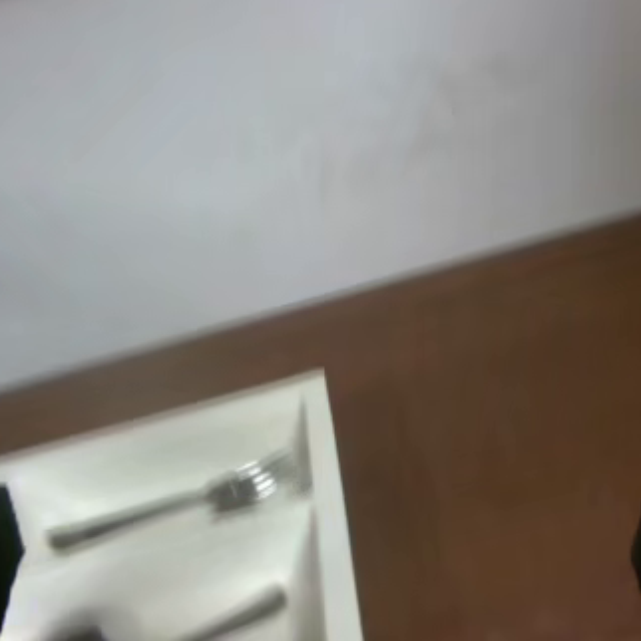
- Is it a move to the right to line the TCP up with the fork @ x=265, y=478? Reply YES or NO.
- NO
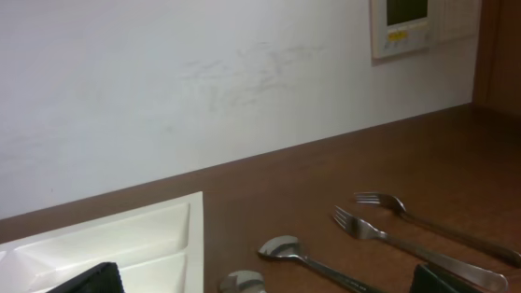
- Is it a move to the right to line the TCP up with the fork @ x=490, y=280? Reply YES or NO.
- YES
